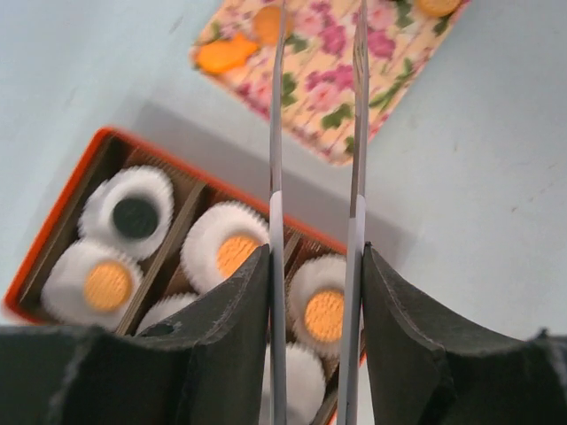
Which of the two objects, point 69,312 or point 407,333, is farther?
point 69,312

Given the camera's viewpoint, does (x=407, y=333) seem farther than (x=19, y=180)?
No

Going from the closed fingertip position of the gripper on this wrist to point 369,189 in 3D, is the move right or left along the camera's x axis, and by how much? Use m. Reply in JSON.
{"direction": "right", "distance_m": 0.078}

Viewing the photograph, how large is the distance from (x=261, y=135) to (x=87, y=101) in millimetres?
198

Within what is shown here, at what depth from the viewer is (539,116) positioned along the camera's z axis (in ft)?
1.232

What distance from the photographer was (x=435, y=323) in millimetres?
75

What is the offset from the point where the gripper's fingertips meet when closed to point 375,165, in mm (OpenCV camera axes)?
(83, -67, 246)

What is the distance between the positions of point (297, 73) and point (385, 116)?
4.16 inches

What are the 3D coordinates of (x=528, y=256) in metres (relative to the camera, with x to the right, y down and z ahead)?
(0.252, 0.045, 0.369)

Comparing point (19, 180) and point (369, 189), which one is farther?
point (19, 180)

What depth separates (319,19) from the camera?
16.02 inches

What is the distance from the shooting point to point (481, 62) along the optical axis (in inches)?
15.22

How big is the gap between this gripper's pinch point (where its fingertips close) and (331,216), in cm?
25.2

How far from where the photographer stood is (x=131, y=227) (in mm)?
410

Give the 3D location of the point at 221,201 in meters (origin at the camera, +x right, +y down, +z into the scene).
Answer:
(-0.061, -0.011, 0.396)

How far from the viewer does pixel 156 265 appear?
37.9 cm

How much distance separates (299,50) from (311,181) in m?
0.140

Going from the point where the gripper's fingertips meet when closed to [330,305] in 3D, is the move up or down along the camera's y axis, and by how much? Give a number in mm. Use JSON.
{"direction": "down", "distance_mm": 75}

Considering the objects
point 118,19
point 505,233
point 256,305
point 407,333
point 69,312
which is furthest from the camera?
point 118,19

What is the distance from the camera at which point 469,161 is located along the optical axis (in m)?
0.382

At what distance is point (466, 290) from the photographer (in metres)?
0.375

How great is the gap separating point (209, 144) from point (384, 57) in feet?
0.686

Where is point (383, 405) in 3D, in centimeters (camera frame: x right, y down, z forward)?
(2.5, 4.8, 9.2)

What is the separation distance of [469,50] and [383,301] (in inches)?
15.61

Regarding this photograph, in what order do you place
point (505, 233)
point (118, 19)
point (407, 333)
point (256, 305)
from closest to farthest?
point (407, 333)
point (256, 305)
point (505, 233)
point (118, 19)

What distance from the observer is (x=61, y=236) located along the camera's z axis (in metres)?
0.396

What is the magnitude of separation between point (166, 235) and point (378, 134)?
0.244 m
